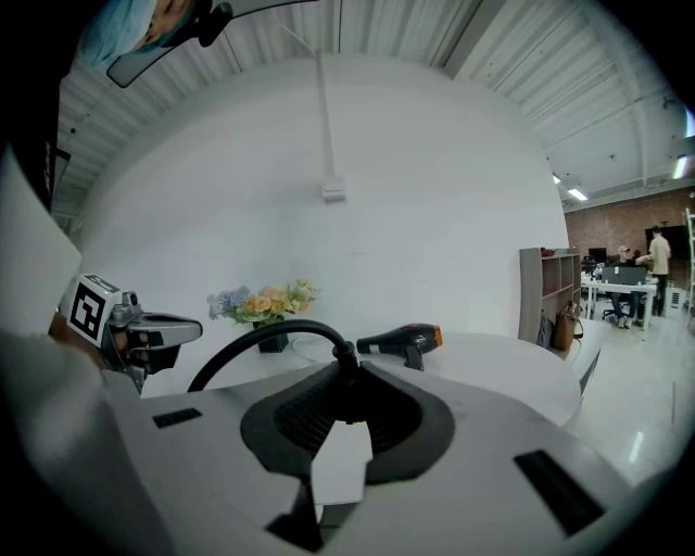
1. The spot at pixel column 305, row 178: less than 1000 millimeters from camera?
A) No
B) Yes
B
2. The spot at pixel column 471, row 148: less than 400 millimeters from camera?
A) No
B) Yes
A
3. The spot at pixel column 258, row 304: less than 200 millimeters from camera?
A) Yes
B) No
B
